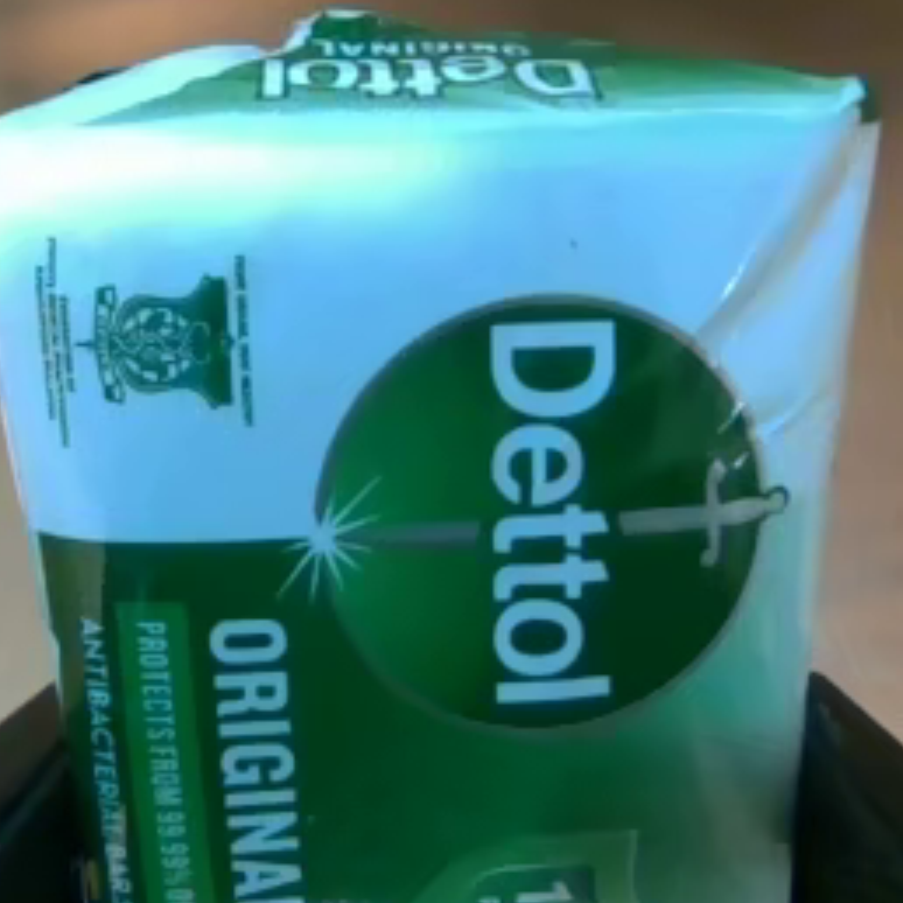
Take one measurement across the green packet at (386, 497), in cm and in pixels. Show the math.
Actual span ~ 4.7 cm
Endpoints: (22, 497), (824, 497)
Span in pixels = 824 - 22 = 802 px
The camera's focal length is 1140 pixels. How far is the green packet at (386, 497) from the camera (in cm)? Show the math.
Depth = focal length * actual span / span in pixels = 1140 * 4.7 / 802 = 6.7 cm
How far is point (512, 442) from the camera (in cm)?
6.4
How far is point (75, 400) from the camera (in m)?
0.062
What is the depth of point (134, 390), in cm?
6.2
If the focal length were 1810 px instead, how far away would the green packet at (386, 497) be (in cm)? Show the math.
Depth = focal length * actual span / span in pixels = 1810 * 4.7 / 802 = 10.6 cm
